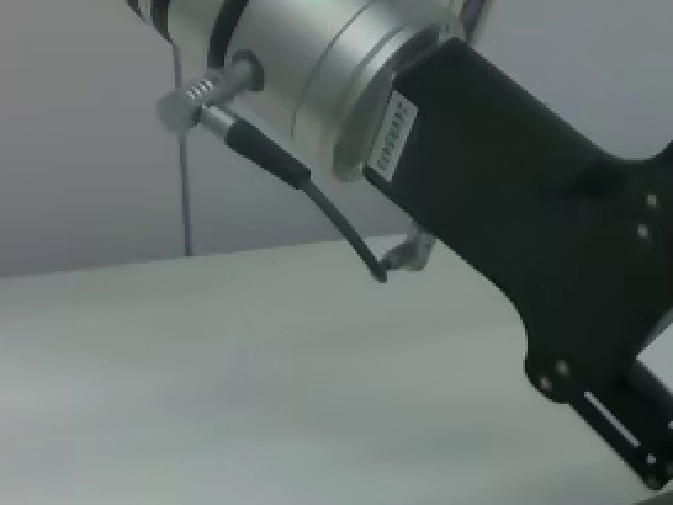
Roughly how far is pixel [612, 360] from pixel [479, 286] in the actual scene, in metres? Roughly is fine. approx. 0.36 metres
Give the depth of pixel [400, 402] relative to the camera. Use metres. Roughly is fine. approx. 0.60 metres
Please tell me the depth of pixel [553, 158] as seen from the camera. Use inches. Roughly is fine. approx. 17 inches
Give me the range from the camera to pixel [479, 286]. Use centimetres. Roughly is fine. approx. 78 centimetres
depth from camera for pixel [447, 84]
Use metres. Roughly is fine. approx. 0.44 metres
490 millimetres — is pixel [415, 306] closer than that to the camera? no
